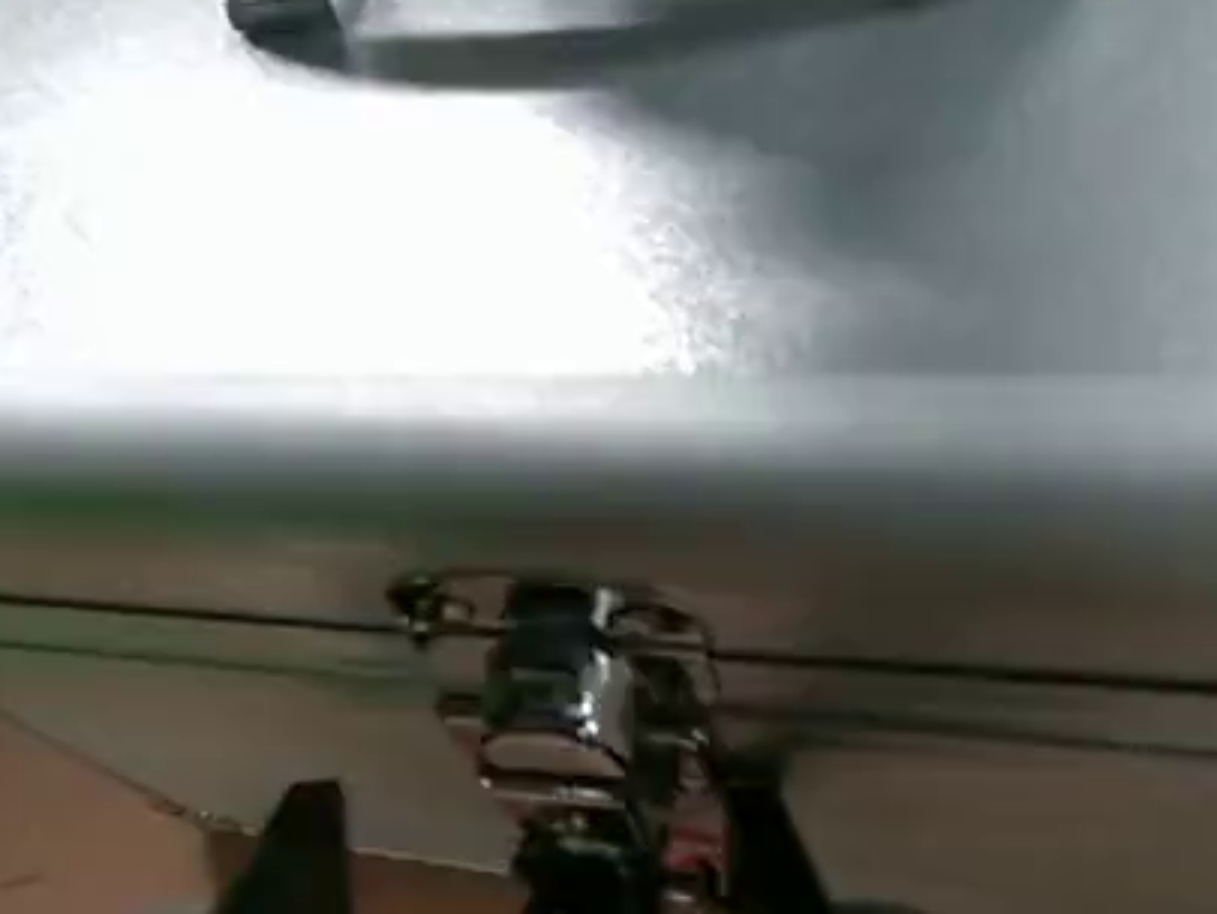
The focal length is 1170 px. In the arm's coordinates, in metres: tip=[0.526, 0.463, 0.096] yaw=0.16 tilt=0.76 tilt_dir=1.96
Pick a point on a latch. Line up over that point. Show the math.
Latch: pixel (560, 702)
Spot straight below the gripper: (541, 827)
Offset right in the image ~ 0.015 m
Offset up in the image ~ -0.005 m (measured parallel to the ground, though from here the point appears above the landing spot)
Image right, in the arm's axes = (cos(yaw), sin(yaw)) = (cos(0.16), sin(0.16)) = (0.987, 0.159)
Image up, in the arm's axes = (-sin(yaw), cos(yaw)) = (-0.159, 0.987)
Move = offset right * image right + offset up * image up = 0.015 * (0.987, 0.159) + (-0.005) * (-0.159, 0.987) = (0.016, -0.003) m
New position = tip + move = (0.526, 0.463) + (0.016, -0.003) = (0.542, 0.460) m
Length of the move = sqrt(0.016**2 + (-0.003)**2) = 0.016 m
Lined up before the move (within 0.02 m)? 0.016 < 0.02, so yes
